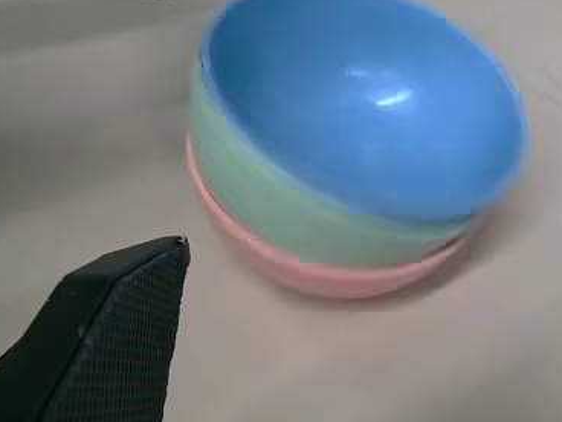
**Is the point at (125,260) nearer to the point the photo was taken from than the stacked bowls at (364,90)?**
Yes.

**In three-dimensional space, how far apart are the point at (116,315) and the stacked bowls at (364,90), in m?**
0.250 m.

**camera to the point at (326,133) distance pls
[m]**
0.299 m.

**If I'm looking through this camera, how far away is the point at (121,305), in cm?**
7.7 cm.

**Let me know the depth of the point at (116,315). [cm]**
7.5 cm.

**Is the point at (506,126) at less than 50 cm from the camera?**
Yes.

